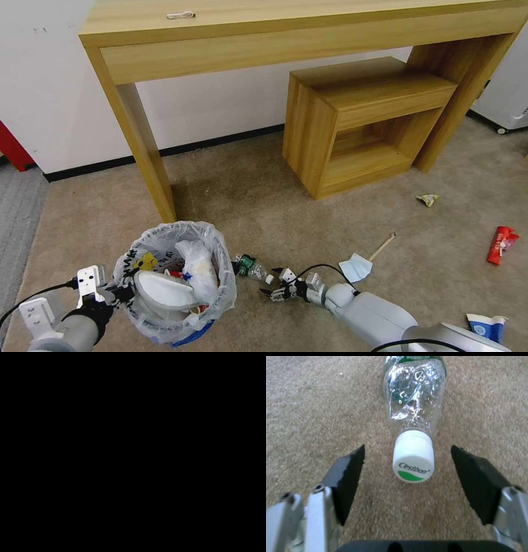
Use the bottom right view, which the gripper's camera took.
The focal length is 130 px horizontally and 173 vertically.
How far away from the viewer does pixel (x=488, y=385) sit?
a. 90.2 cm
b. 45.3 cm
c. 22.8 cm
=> c. 22.8 cm
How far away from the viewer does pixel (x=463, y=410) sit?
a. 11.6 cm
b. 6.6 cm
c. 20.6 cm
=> c. 20.6 cm
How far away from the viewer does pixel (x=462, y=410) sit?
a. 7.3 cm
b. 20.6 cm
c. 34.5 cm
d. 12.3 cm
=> b. 20.6 cm
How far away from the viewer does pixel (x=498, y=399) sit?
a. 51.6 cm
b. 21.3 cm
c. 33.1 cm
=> b. 21.3 cm
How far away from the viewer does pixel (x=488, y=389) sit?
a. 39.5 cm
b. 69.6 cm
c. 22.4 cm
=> c. 22.4 cm
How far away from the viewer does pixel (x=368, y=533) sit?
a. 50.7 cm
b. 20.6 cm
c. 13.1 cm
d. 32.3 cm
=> c. 13.1 cm
